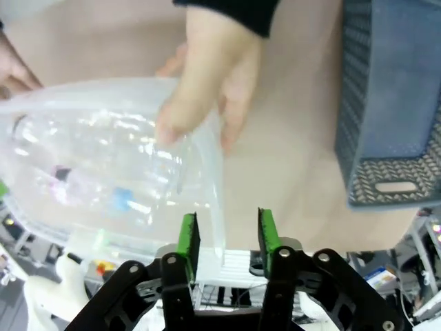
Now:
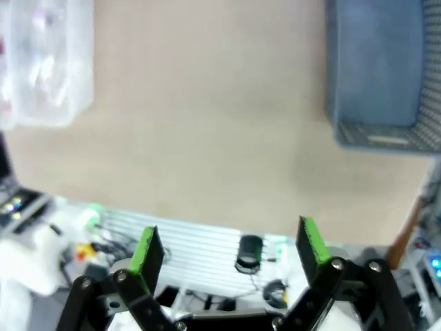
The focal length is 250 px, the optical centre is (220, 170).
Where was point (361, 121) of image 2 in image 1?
[371, 158]
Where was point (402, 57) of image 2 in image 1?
[418, 93]
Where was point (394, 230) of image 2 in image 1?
[396, 238]
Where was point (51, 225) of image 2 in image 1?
[68, 255]
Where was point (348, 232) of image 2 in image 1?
[353, 244]
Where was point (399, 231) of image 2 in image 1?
[401, 238]
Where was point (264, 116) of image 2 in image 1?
[273, 161]
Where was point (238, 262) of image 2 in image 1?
[251, 266]
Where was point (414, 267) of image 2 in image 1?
[416, 233]
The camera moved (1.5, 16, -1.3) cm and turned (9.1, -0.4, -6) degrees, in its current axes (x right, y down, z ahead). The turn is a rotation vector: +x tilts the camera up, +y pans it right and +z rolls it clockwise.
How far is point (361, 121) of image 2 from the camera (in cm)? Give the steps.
In image 1: (371, 158)
Lens distortion: too large to triangulate
Depth ≈ 40.6 cm
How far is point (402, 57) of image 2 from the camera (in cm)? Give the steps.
In image 1: (418, 93)
Lens distortion: too large to triangulate
Depth ≈ 33.2 cm
